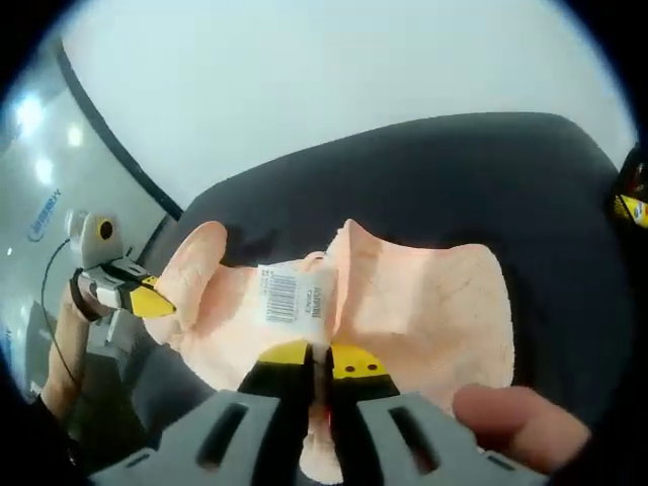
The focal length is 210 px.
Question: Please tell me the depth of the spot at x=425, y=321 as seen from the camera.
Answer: The camera is 14 centimetres from the spot at x=425, y=321.

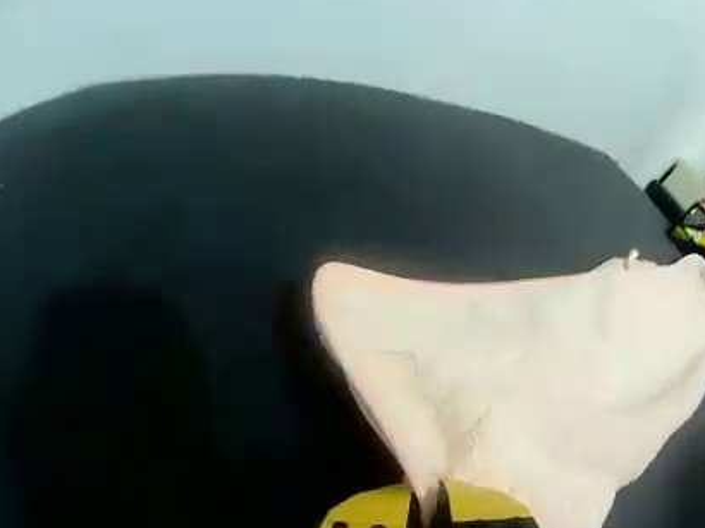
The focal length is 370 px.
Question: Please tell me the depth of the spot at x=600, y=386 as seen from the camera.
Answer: The camera is 16 centimetres from the spot at x=600, y=386.

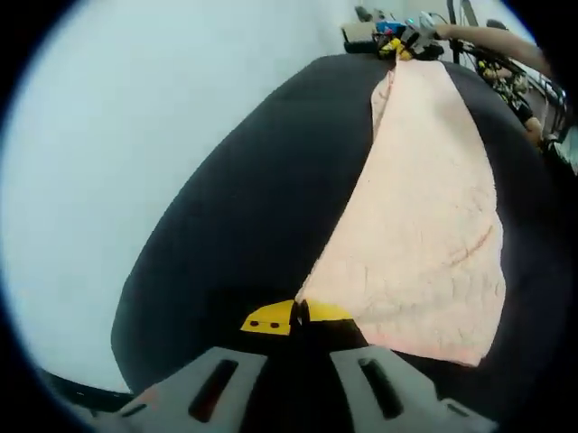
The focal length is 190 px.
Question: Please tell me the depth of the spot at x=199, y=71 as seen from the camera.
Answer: The camera is 27 centimetres from the spot at x=199, y=71.

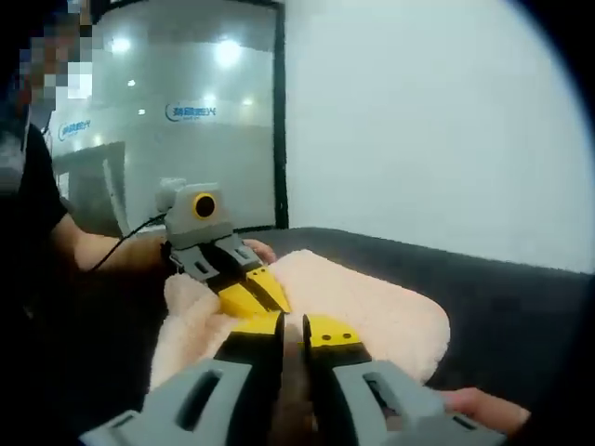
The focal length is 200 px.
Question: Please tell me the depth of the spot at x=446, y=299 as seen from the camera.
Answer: The camera is 16 centimetres from the spot at x=446, y=299.

